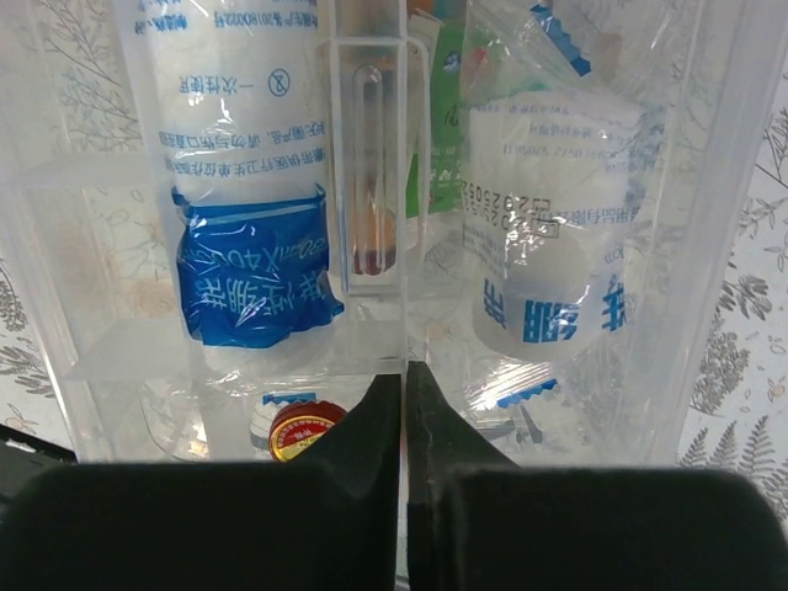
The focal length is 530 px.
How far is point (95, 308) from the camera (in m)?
0.258
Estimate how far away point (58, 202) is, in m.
0.233
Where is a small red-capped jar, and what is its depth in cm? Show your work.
Pixel: (304, 419)
Endpoints: (270, 449), (327, 401)
Apparent size = √((327 − 270)² + (449 − 401)²) = 75 px
Actual size ≈ 2.2 cm
Depth = focal length × actual size ÷ apparent size = 530 × 2.2 ÷ 75 = 15.5 cm
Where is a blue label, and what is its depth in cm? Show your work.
Pixel: (253, 249)
Endpoints: (179, 273), (328, 265)
Apparent size = √((328 − 179)² + (273 − 265)²) = 149 px
Actual size ≈ 3.1 cm
Depth = focal length × actual size ÷ apparent size = 530 × 3.1 ÷ 149 = 11.0 cm
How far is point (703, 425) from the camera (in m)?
0.325
